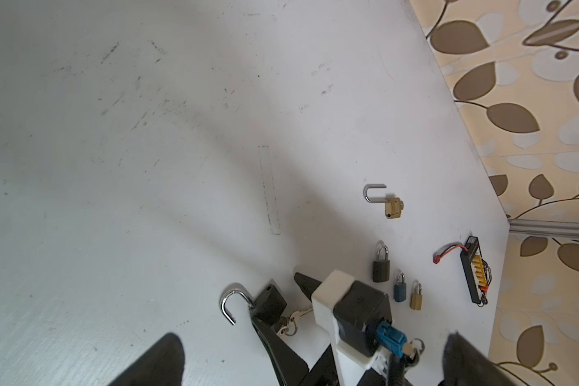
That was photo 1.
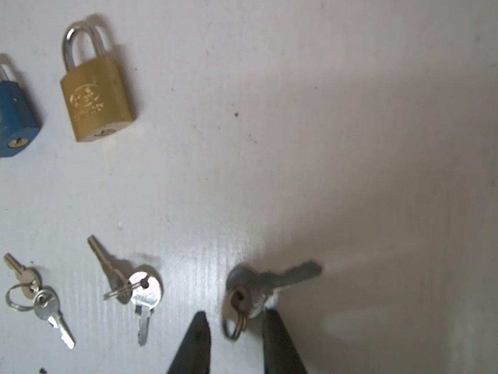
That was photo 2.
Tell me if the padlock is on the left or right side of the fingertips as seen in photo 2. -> left
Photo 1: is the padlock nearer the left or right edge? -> right
